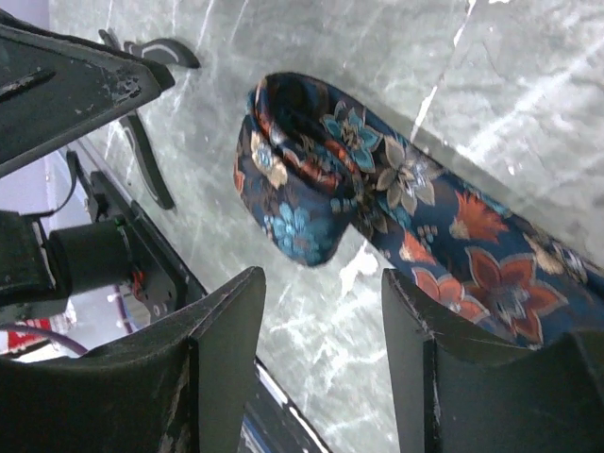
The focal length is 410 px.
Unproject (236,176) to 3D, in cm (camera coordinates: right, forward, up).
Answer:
(-3.0, 19.4, 2.3)

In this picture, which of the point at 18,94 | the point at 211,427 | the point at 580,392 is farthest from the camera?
the point at 18,94

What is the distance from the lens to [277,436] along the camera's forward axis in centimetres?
29.9

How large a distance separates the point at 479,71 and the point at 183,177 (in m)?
0.244

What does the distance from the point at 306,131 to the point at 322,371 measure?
0.145m

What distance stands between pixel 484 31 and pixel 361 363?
168 millimetres

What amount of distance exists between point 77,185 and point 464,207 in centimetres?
50.8

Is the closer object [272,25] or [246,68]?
[272,25]

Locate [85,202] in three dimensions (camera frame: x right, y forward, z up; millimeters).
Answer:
(-247, 491, 28)

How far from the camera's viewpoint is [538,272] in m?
0.128

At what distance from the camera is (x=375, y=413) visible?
0.723 feet

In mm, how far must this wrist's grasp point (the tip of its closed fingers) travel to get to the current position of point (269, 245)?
117

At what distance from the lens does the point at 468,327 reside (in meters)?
0.086

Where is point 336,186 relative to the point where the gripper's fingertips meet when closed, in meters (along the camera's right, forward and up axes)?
(0.006, 0.008, 0.033)

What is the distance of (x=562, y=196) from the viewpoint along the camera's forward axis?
0.131m

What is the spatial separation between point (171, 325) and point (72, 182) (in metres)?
0.514

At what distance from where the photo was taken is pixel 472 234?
14.2 centimetres

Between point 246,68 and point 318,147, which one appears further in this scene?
point 246,68

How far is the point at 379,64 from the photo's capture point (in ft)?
0.574

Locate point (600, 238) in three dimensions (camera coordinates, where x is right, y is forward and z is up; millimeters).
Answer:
(98, 125, -4)

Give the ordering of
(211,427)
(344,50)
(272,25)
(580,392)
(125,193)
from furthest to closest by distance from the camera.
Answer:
(125,193)
(272,25)
(344,50)
(211,427)
(580,392)

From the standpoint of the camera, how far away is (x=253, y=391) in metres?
0.313

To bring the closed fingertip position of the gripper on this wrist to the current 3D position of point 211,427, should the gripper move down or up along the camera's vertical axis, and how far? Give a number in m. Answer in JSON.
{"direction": "down", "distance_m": 0.025}

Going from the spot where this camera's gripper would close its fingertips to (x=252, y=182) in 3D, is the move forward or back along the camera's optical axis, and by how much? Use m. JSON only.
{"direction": "forward", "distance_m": 0.033}

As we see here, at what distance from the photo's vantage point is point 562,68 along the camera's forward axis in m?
0.124

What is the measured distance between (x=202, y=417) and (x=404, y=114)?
0.138 metres
